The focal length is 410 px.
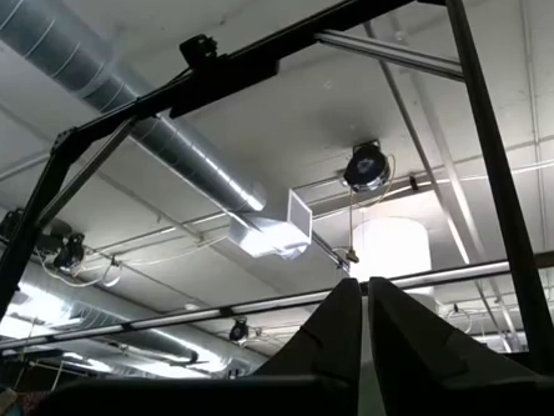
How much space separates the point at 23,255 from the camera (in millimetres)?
846

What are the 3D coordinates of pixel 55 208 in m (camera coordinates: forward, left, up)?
(0.896, 0.459, -0.001)

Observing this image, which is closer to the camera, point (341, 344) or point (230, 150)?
point (341, 344)

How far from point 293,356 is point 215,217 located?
3.631 m

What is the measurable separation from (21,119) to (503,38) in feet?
9.467

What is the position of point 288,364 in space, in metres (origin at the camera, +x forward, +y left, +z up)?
(0.065, -0.002, -0.025)

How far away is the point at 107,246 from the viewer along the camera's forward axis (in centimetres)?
420.6

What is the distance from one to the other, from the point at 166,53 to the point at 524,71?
1838mm

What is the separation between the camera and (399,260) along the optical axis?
3.056 m

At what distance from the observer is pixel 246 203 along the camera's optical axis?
2.782 meters

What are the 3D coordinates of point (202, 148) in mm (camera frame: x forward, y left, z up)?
(2399, 420, 343)

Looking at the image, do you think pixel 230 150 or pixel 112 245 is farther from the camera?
pixel 112 245

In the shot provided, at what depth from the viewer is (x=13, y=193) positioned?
11.396 ft

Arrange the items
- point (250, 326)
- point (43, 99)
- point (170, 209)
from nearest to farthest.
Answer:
1. point (43, 99)
2. point (170, 209)
3. point (250, 326)

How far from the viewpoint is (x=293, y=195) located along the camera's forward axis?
9.974 feet

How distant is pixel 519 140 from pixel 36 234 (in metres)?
2.440

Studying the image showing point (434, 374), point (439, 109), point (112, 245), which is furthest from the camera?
point (112, 245)

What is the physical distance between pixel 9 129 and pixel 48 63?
1.301 meters

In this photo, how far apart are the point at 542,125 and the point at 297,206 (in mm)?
1693

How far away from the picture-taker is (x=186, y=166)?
2380mm

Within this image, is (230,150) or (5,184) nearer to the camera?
(230,150)

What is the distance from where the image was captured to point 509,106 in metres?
2.120

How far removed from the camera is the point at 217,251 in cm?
404.5
